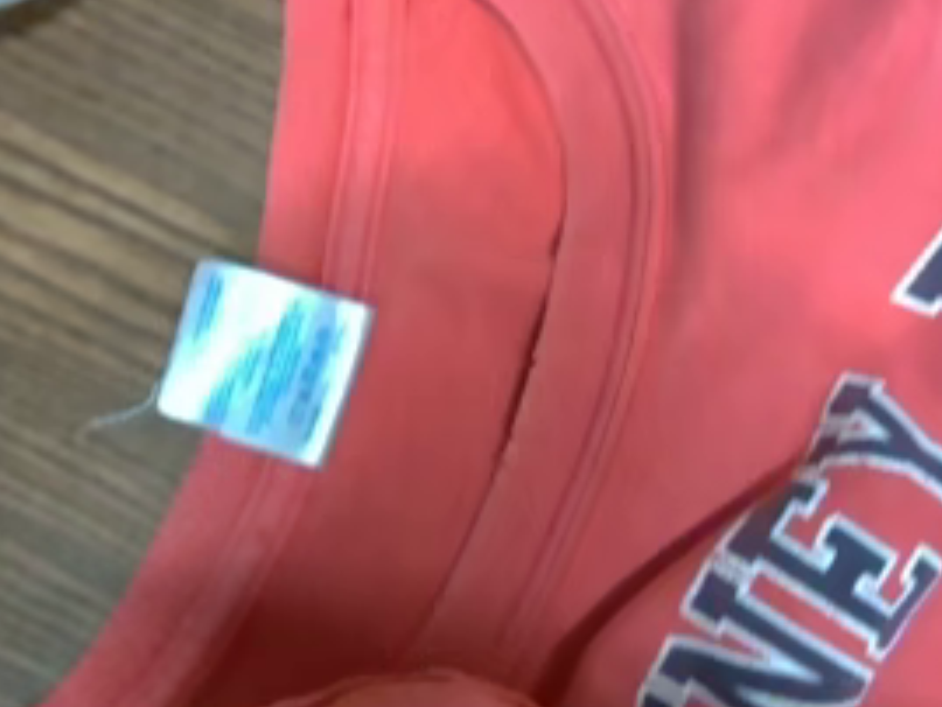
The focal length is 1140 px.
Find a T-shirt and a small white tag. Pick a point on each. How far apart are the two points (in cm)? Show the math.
T-shirt: at (905, 169), depth ≈ 21.9 cm
Small white tag: at (267, 351), depth ≈ 22.3 cm
Gap in the image plane ≈ 12.8 cm
Depth gap = 22.3 - 21.9 = 0.4 cm
Total distance = sqrt(gap in the image plane^2 + depth gap^2) = sqrt(12.8^2 + 0.4^2) = 12.8 cm
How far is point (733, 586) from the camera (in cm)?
22.2
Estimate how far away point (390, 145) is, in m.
0.224
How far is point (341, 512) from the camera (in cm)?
22.4
